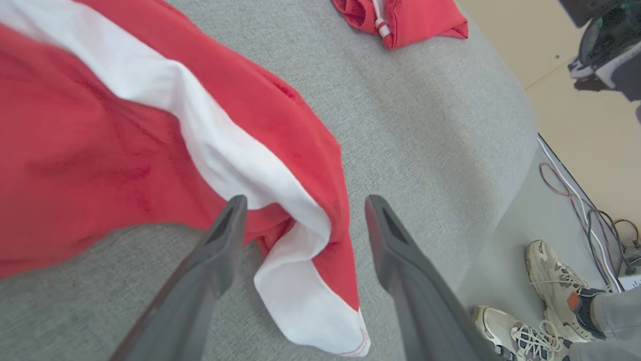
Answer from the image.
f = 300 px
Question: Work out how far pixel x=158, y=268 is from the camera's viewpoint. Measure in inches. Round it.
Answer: 5 inches or so.

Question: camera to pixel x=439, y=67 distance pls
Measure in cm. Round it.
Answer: Its depth is about 33 centimeters.

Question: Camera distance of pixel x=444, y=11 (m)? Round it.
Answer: I'd say 0.35 meters.

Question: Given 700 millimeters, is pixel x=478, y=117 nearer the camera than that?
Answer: Yes

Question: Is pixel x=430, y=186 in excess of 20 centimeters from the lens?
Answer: Yes

